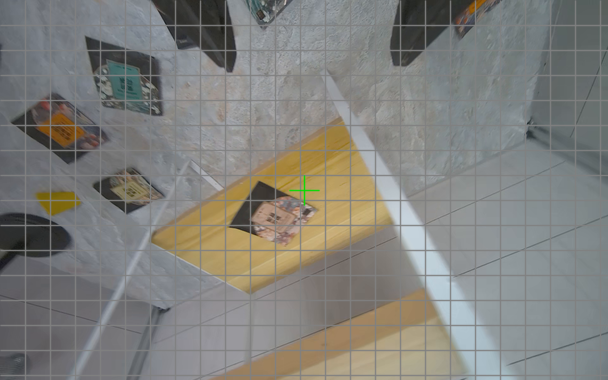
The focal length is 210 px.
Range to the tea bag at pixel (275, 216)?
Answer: Roughly 26.7 cm from the viewpoint.
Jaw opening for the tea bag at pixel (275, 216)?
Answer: Maybe 8.3 cm.
